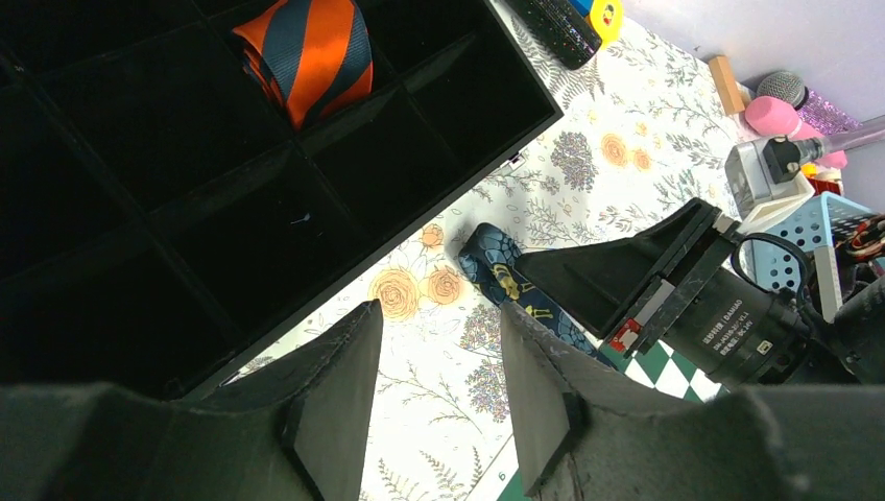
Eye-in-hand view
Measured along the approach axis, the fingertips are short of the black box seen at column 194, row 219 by 7.8 centimetres.
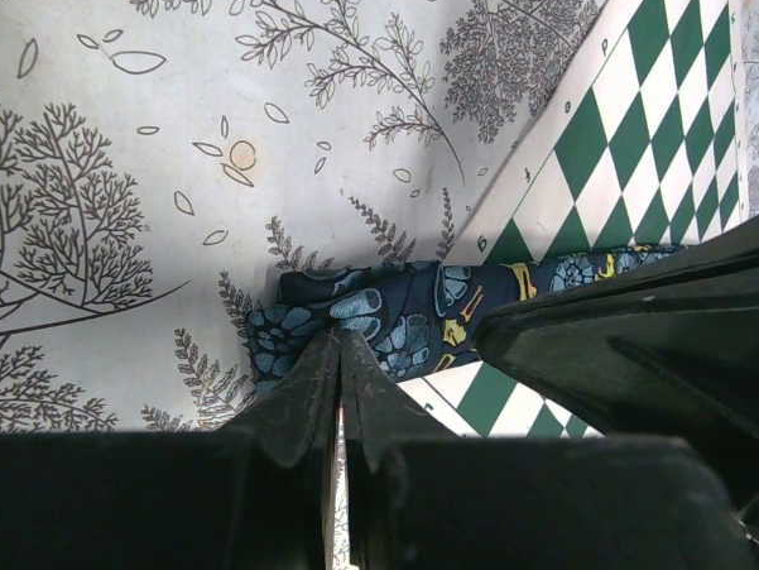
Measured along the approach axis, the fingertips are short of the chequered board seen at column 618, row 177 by 13.5 centimetres.
